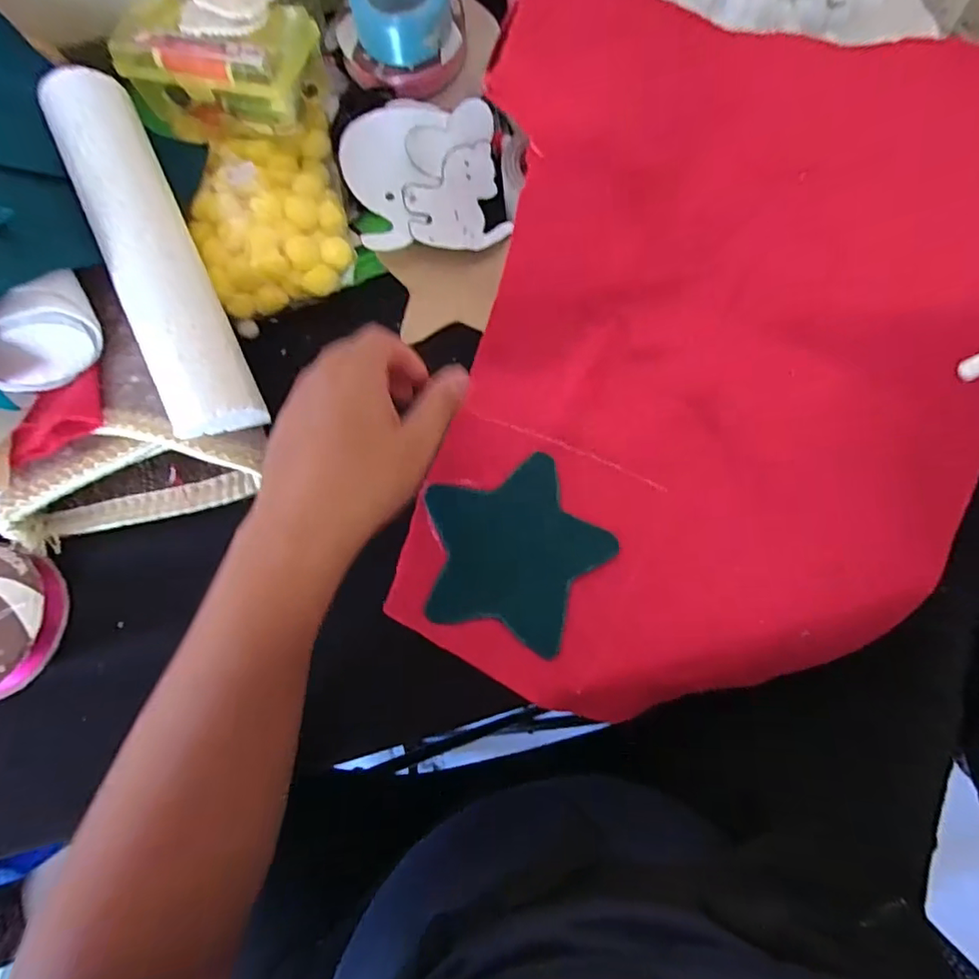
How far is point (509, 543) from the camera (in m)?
0.334
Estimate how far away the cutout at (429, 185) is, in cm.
38.8
